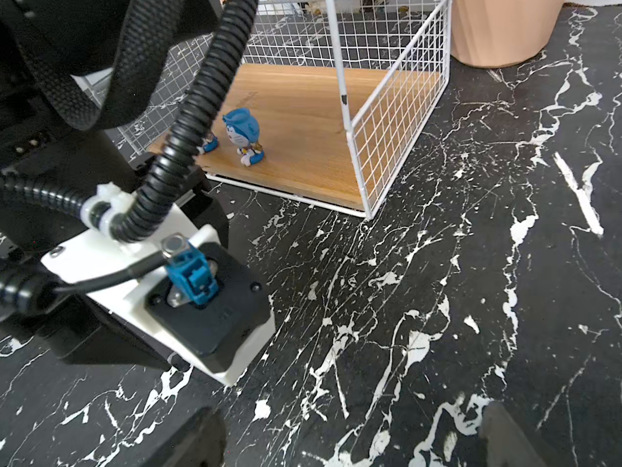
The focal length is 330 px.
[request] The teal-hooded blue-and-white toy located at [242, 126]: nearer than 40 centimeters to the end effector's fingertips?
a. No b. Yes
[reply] b. Yes
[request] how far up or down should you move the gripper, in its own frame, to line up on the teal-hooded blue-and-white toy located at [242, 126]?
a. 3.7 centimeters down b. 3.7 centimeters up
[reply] b. 3.7 centimeters up
